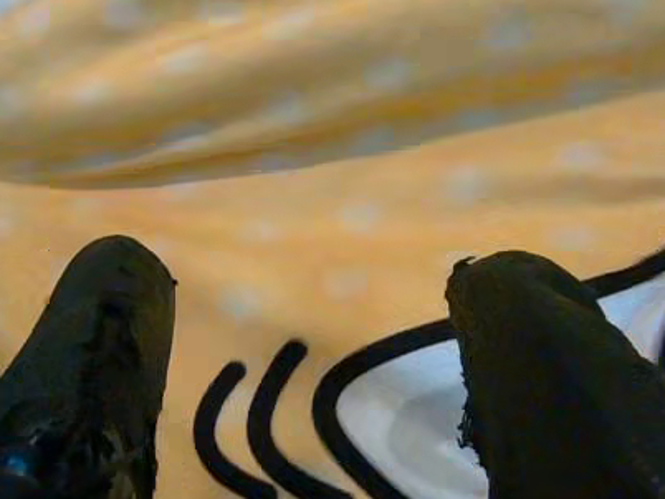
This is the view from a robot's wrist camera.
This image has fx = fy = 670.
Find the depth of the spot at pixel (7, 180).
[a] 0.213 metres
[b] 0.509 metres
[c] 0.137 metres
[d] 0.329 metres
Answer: [a] 0.213 metres
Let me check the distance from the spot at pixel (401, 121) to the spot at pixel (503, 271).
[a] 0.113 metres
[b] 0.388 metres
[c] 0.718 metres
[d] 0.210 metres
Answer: [a] 0.113 metres
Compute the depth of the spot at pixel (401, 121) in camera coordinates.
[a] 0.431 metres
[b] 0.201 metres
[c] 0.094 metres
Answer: [b] 0.201 metres
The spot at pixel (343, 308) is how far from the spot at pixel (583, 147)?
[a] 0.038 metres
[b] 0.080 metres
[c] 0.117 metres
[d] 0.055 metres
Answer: [b] 0.080 metres
